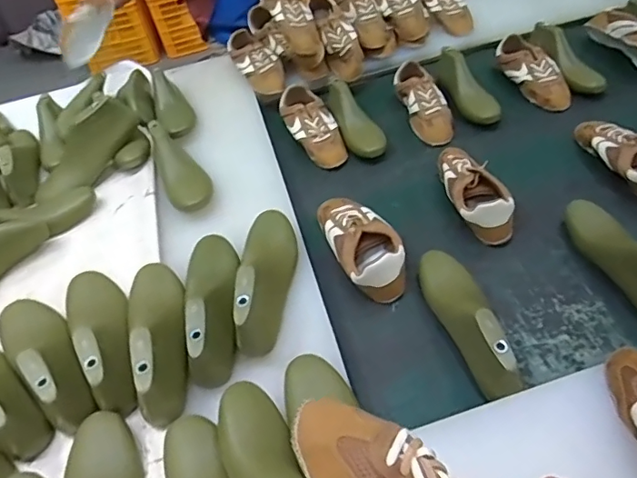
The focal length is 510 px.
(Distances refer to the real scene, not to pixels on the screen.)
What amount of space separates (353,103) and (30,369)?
0.75 meters

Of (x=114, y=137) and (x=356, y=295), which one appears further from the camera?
(x=114, y=137)

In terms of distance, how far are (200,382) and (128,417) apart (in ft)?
0.32

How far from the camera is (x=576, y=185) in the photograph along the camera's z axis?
0.92 m

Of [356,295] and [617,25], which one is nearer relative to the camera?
[356,295]

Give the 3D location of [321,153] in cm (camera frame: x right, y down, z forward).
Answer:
(0.7, -17.4, 101.6)

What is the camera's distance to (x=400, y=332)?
73.6 cm

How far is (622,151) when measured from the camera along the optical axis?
87.1cm

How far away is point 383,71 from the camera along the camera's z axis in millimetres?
1157

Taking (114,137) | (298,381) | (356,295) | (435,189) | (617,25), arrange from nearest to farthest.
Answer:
(298,381) < (356,295) < (435,189) < (114,137) < (617,25)

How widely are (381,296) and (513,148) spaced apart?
475 millimetres

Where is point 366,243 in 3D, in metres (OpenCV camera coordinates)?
(0.077, 0.007, 0.804)

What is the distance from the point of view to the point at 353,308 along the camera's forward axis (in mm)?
775

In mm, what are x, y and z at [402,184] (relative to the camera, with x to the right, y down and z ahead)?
(163, -105, 972)

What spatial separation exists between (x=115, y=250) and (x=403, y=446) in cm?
67.4

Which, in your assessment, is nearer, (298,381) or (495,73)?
(298,381)

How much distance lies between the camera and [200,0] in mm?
1531

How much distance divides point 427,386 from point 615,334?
0.923ft

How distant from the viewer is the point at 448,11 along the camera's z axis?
127.0 centimetres

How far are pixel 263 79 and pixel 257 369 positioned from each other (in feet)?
2.43

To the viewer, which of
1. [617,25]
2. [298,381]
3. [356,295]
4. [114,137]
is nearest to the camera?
[298,381]

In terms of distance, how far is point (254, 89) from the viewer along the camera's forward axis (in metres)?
1.19

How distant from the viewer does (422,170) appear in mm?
978
